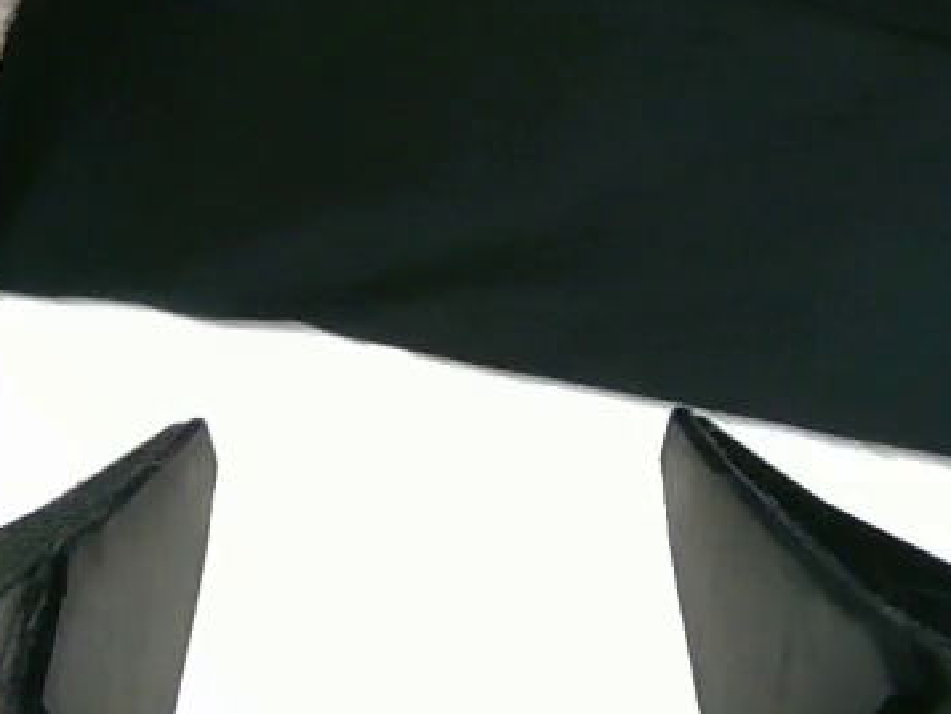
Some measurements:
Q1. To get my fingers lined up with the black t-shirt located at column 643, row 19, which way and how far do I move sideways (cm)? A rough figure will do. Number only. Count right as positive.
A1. +3

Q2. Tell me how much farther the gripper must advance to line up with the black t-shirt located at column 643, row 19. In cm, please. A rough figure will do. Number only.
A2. 7

